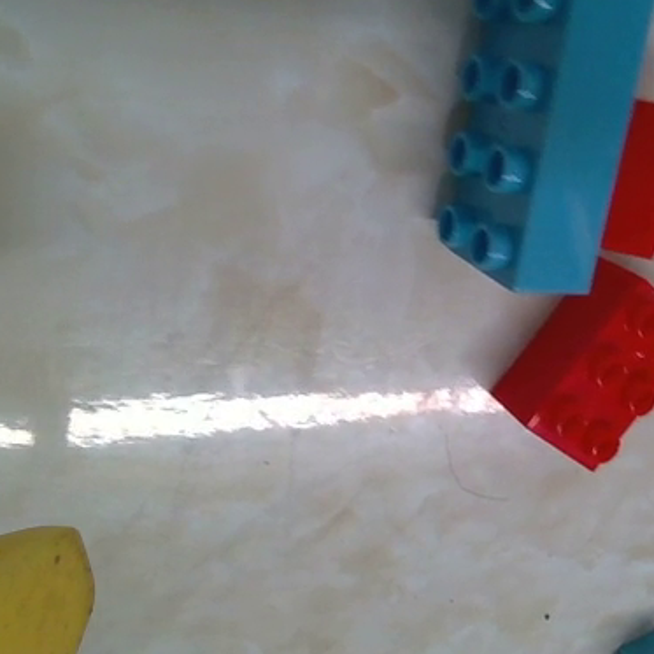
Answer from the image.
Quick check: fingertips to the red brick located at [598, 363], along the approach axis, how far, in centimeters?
8.1 cm
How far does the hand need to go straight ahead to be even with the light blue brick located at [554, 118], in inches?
2.5 in
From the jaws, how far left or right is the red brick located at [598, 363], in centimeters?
Right by 4.1 cm
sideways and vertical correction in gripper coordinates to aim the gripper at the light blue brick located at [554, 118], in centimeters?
Right by 2.2 cm, up by 4.9 cm
